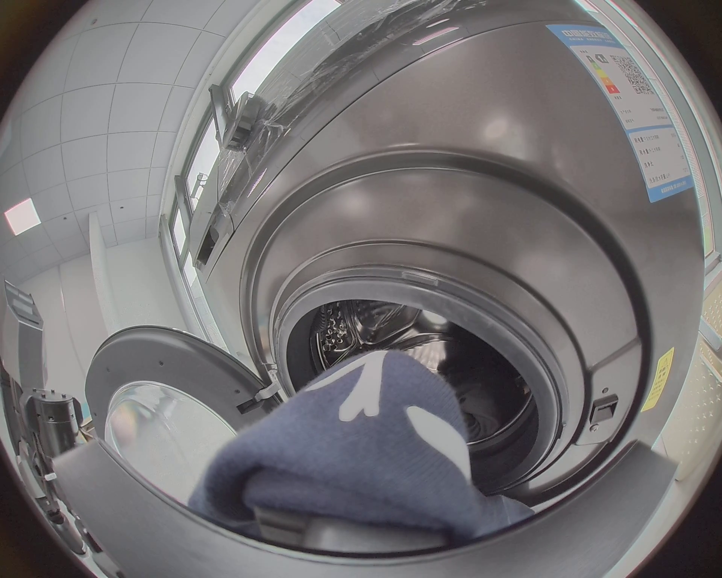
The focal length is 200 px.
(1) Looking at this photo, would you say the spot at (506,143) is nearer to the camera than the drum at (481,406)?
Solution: Yes
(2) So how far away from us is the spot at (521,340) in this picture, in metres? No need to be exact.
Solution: The camera is 0.10 metres from the spot at (521,340).
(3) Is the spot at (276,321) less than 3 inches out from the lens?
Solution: No
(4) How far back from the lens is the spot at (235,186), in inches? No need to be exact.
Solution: About 7 inches.
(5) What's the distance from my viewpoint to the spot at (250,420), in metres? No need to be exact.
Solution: Depth: 0.24 metres.
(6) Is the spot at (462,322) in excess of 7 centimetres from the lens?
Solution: Yes
